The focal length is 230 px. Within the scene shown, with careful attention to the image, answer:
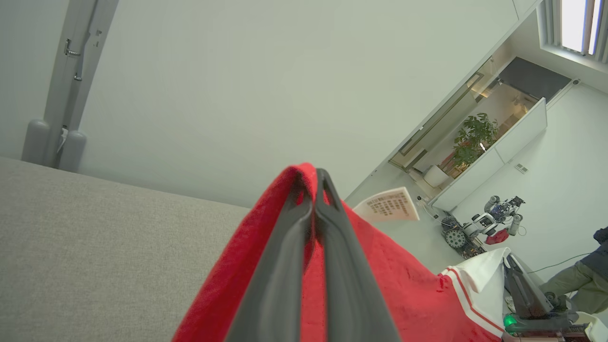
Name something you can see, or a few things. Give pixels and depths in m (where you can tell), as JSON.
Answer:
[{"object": "potted plant", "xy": [472, 137], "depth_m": 3.700}, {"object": "garment", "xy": [379, 270]}]

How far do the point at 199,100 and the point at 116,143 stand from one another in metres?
0.231

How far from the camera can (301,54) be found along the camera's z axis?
0.578 metres

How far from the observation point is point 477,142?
363.6 centimetres

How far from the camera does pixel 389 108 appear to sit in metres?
0.780

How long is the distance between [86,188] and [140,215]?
0.087 meters

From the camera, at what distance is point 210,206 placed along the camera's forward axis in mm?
440

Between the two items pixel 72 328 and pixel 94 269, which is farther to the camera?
pixel 94 269

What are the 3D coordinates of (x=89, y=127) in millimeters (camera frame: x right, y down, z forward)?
(-492, -85, 512)

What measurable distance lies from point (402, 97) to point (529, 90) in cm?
372.2

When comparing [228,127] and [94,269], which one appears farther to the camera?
[228,127]

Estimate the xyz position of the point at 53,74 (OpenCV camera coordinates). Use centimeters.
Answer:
(-49.7, -17.8, 43.1)

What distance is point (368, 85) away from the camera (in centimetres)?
69.8

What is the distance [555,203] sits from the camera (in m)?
2.519

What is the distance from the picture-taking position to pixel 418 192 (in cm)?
357.3

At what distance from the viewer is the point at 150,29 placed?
1.470ft

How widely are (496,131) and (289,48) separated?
161.80 inches

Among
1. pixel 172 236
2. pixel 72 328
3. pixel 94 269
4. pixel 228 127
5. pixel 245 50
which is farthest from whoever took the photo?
pixel 228 127
